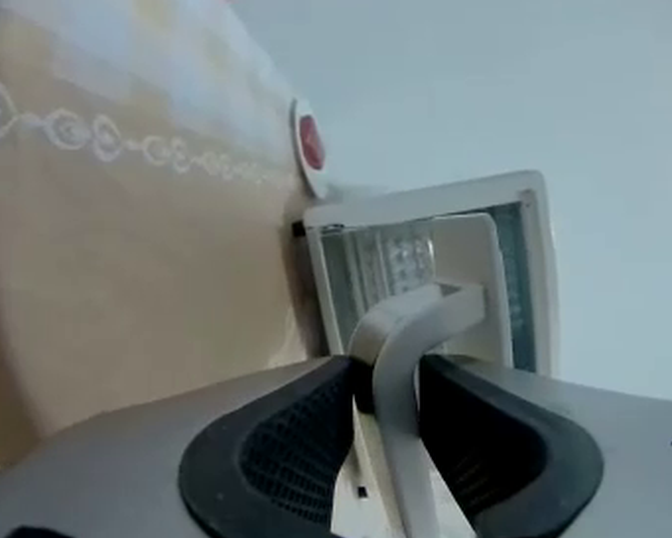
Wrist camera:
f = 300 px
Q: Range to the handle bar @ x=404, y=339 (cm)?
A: ~10.2 centimeters
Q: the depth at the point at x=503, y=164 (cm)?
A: ~55.5 centimeters
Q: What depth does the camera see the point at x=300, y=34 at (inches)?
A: ~22.1 inches
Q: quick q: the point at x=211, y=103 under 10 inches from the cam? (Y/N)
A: Y
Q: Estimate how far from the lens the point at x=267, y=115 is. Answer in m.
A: ~0.271 meters
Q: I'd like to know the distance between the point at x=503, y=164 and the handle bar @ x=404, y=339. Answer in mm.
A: ~617 millimeters
